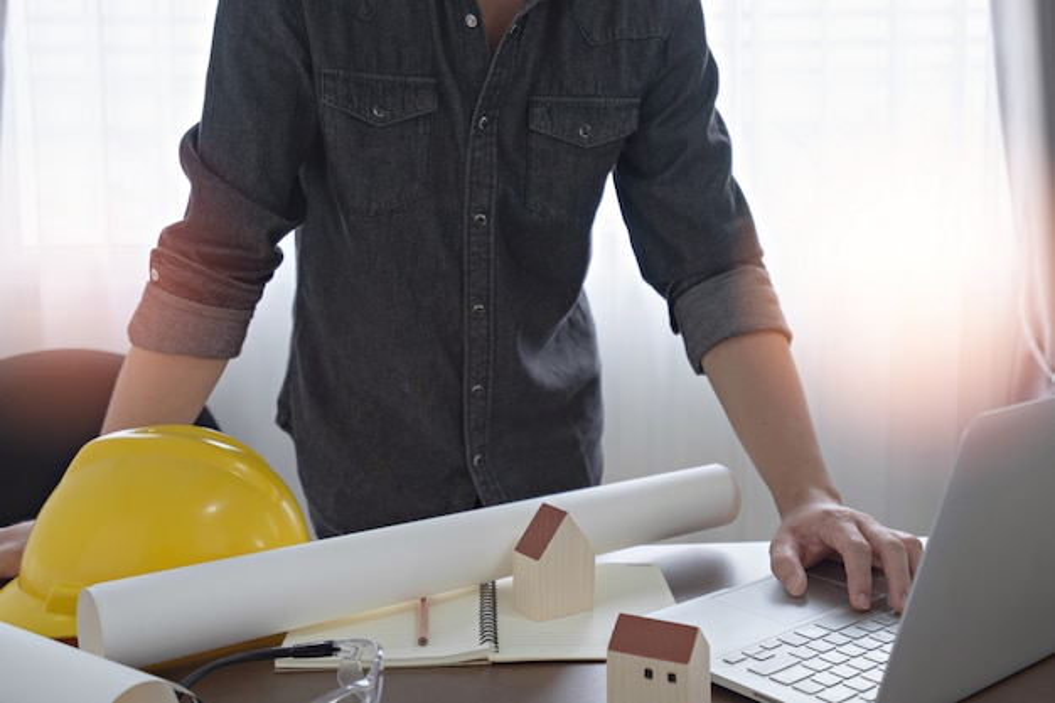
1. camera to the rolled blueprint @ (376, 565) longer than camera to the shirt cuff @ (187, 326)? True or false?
false
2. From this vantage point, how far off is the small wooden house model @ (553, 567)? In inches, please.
64.2 in
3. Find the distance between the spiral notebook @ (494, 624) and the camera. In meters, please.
1.605 m
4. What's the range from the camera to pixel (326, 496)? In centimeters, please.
219.5 cm
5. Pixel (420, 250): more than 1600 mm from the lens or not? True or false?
true
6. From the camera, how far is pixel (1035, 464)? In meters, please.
1.355 m
